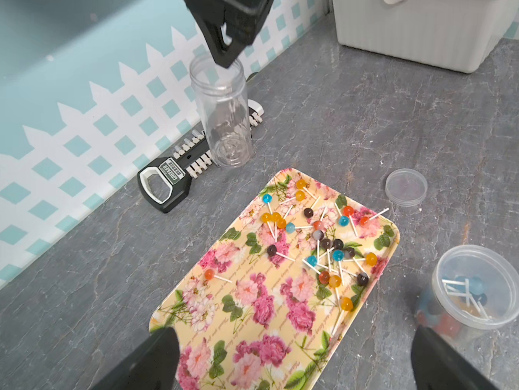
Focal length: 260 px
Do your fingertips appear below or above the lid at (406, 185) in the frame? below
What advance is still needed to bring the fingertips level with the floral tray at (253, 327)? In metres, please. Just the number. 0.153
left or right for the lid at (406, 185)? right
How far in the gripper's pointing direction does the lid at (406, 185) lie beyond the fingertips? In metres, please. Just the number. 0.278
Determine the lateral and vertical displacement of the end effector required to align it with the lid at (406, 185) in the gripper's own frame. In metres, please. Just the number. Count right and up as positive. (0.167, -0.064)
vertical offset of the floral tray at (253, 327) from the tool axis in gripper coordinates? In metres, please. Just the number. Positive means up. -0.187
